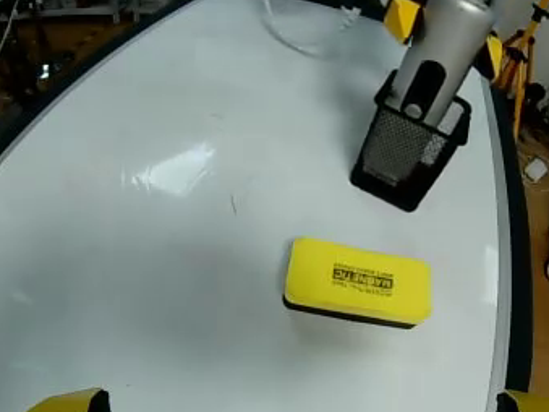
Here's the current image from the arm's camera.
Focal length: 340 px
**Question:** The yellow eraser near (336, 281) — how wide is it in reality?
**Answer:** 2.0 in

